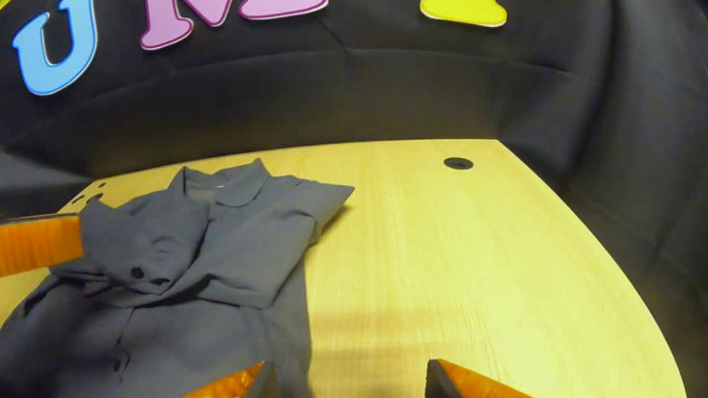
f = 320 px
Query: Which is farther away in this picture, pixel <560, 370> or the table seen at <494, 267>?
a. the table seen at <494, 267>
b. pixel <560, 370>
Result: a. the table seen at <494, 267>
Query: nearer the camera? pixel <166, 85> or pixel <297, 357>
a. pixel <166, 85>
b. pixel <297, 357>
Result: b. pixel <297, 357>
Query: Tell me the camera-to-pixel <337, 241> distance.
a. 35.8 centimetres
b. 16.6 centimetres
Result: a. 35.8 centimetres
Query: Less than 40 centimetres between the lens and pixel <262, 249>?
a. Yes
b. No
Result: a. Yes
